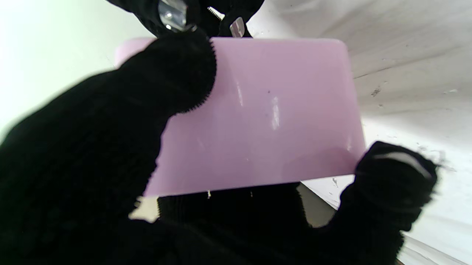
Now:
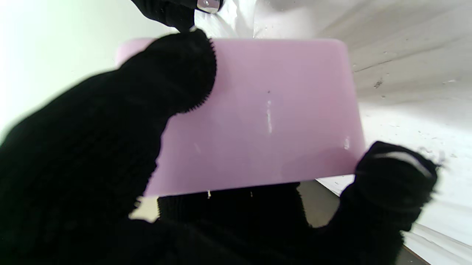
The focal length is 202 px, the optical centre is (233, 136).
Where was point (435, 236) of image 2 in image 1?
[431, 253]
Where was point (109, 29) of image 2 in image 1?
[108, 28]
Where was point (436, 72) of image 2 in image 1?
[436, 81]
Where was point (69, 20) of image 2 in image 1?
[68, 18]
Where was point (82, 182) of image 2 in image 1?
on the gripper
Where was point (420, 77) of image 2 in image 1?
[419, 86]
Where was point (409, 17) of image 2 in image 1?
[409, 23]
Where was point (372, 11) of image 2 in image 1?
[371, 16]
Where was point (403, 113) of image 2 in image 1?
[401, 124]
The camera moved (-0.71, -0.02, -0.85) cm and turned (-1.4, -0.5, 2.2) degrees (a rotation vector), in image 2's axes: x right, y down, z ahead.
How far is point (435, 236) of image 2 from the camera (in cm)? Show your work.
Match in image 1: (431, 253)
Lens distortion: too large to triangulate
Depth by eye ≈ 23.8 cm
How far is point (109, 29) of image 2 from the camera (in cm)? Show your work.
Match in image 1: (108, 28)
Lens distortion: small
With the camera's turn undone = (108, 28) rotated by (1.4, 0.5, -2.2) degrees = (105, 27)
Shift in x = 105 − 109 = -4 px, too small to triangulate
Depth by eye ≈ 54.5 cm
